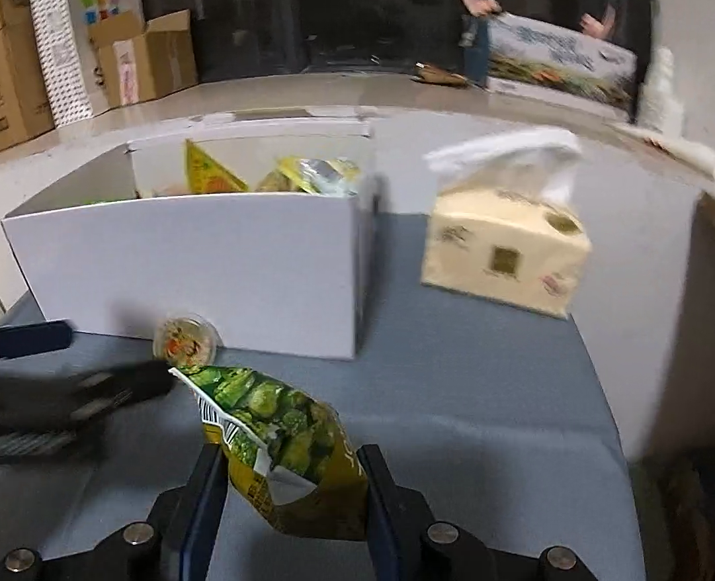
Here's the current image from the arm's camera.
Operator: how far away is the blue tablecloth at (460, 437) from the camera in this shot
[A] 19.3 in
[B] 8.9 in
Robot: [B]
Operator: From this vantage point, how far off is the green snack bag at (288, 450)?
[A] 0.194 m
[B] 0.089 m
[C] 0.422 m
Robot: [B]
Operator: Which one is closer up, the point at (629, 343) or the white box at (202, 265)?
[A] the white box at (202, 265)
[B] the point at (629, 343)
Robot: [A]
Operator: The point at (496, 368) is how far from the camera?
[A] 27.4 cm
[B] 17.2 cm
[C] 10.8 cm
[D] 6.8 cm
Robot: [A]
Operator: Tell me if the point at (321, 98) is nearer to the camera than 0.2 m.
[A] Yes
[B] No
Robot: [B]
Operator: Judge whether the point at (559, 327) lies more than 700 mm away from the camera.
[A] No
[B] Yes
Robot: [A]
